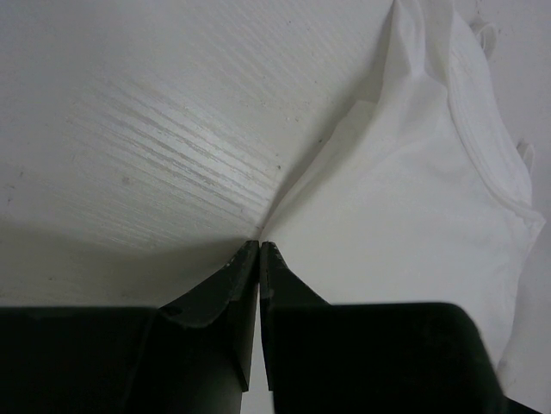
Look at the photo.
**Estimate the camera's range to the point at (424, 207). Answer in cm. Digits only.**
23.9

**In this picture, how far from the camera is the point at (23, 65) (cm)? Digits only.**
9.7

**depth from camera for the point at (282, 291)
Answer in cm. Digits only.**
8.8

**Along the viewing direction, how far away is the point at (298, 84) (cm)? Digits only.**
15.6

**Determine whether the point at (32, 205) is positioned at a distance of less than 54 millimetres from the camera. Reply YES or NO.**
NO.

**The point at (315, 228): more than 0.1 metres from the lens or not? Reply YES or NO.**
YES.

